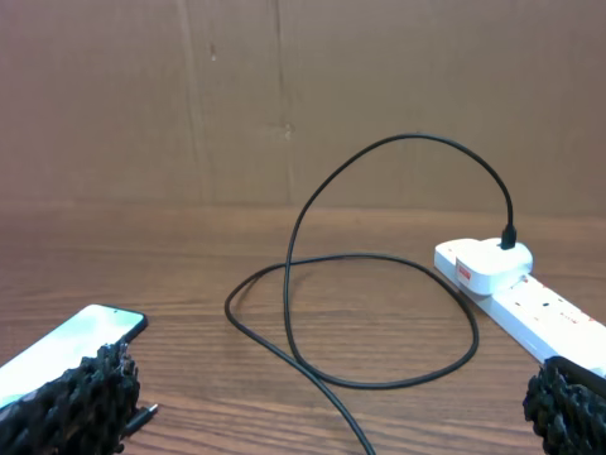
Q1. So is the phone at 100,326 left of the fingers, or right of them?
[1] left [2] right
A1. [1] left

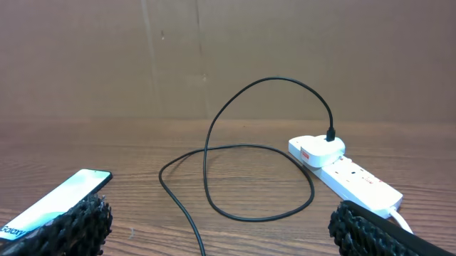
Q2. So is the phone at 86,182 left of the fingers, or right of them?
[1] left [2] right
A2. [1] left

